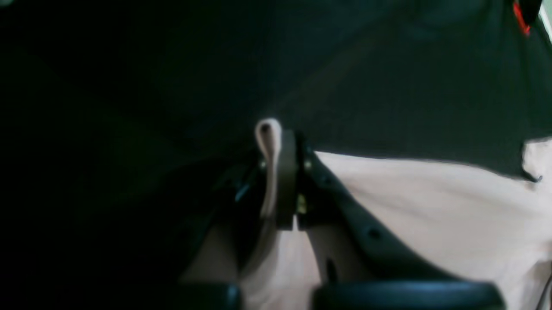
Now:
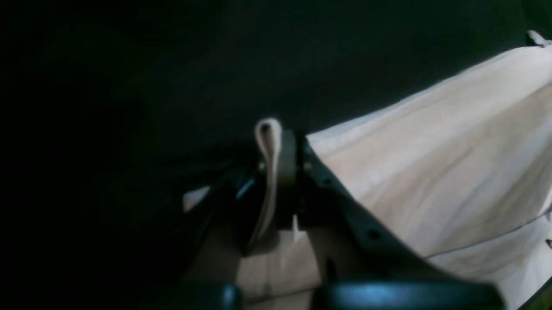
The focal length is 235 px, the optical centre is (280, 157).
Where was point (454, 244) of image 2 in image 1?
out of view
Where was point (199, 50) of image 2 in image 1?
[230, 154]
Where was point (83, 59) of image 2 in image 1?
[104, 152]
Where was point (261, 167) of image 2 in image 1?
on the gripper
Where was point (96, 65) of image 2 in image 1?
[116, 160]
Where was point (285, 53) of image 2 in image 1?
hidden
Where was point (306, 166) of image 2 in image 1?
on the gripper
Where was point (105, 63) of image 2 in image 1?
[126, 160]
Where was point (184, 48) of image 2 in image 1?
[214, 151]
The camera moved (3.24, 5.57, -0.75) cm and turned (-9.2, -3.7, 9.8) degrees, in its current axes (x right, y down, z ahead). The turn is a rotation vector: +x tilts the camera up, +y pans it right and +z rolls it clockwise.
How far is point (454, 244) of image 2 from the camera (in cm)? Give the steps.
In image 1: out of view, so can't triangulate
Depth: about 21.4 cm
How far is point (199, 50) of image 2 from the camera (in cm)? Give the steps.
In image 1: (230, 154)
Lens distortion: small
Corrected for the turn = (230, 154) rotated by (9.2, 3.7, -9.8) degrees = (242, 124)
Shift in y = 124 - 50 = 74 px
Pixels from centre = 124 - 157 = -33 px
Depth = (focal length * move down - pixels from centre * move ahead) / shift = (235 * 5.57 - (-33) * (-0.75)) / 74 = (1308.95 - 24.75) / 74 = 1284.2 / 74 = 17.4 cm
